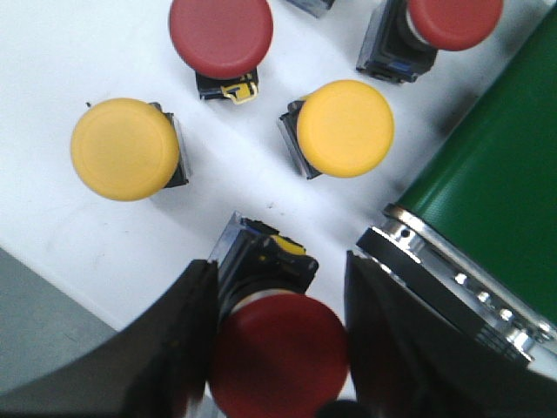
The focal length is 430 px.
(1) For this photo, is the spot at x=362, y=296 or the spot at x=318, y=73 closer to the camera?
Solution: the spot at x=362, y=296
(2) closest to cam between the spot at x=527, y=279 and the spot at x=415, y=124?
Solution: the spot at x=527, y=279
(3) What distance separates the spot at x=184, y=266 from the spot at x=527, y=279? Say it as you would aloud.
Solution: one hundred sixty-eight millimetres
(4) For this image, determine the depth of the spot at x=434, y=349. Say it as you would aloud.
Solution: seventy-six millimetres
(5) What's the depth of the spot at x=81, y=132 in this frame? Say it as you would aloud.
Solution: one hundred fifty-six millimetres
